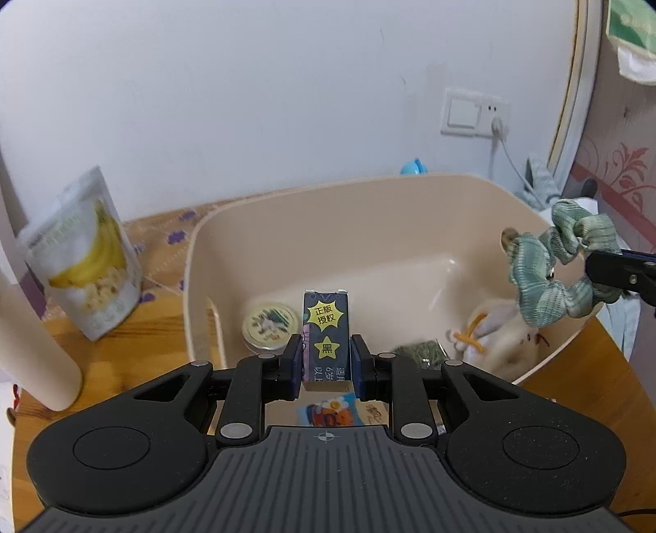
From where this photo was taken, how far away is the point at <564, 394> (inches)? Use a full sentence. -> The range from the camera to the point at <564, 394> is 8.7 inches.
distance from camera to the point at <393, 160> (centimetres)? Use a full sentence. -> The camera sees the point at <393, 160> at a depth of 51.8 centimetres.
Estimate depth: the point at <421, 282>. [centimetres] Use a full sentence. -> From the viewpoint of this photo, the point at <421, 282> is 33.1 centimetres away.
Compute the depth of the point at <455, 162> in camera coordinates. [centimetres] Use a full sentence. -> From where the picture was taken, the point at <455, 162> is about 55.7 centimetres away.
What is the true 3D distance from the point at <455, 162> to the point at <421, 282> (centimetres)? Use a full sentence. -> Measured point to point, the point at <455, 162> and the point at <421, 282> are 35.8 centimetres apart.
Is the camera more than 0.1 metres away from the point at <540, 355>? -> yes
